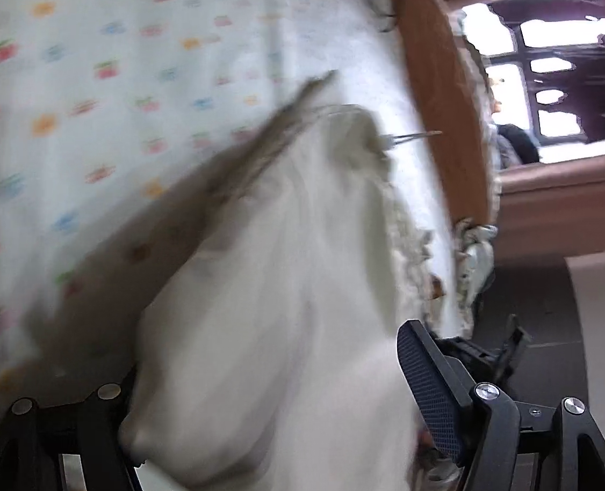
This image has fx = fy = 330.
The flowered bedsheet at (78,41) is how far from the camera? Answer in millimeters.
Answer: 82 millimeters
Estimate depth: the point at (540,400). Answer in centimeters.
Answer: 131.6 centimeters
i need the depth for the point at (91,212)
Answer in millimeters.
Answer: 92 millimeters
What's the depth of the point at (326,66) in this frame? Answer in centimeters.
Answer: 29.1 centimeters
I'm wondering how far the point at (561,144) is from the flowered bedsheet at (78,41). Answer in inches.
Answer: 122.5 inches
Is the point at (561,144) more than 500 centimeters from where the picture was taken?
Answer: no
